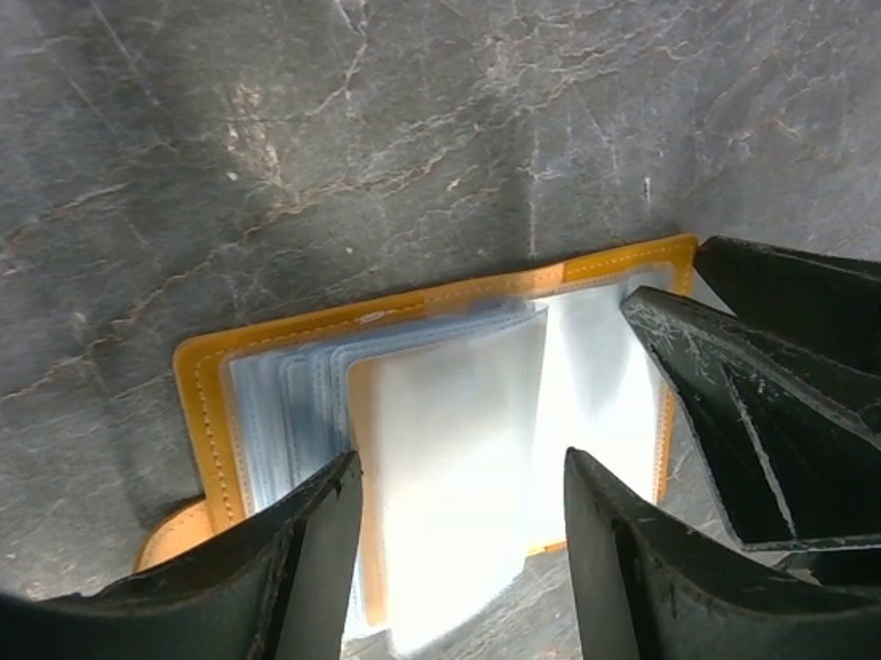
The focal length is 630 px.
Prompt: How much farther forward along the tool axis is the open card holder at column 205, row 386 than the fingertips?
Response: 0.7 centimeters

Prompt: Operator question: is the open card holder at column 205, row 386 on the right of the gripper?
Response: no

